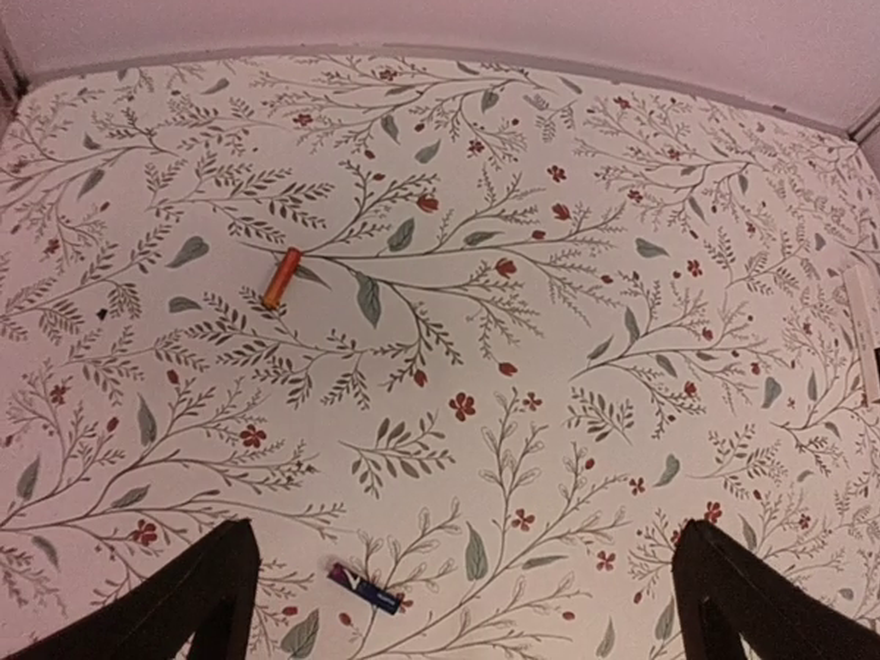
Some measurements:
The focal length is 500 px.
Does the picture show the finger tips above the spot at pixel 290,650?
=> Yes.
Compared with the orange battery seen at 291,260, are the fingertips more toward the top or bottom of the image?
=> Bottom.
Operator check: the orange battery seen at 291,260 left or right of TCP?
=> Left.
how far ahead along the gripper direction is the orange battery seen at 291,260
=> 229 mm.
